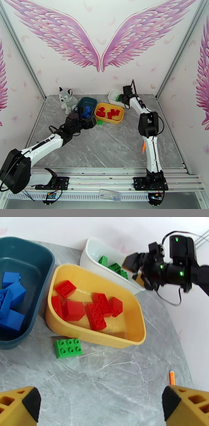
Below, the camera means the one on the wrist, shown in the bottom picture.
How far should the end effector advance along its axis to be level with the yellow container at (82,334)?
16.8 cm

Is the yellow container at (82,334) within 5 cm of the gripper's line of approach? Yes or no?
no

